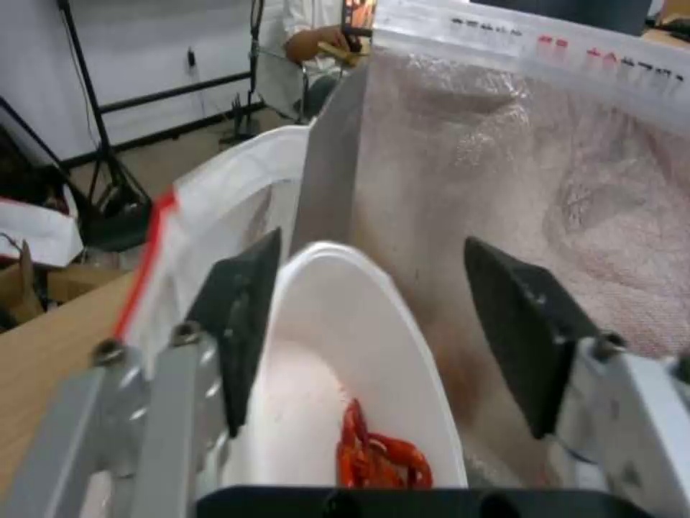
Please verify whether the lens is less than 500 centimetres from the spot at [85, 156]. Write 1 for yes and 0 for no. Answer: 1
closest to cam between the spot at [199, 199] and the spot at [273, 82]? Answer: The spot at [199, 199].
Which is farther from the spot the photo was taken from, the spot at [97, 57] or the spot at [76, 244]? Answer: The spot at [97, 57].
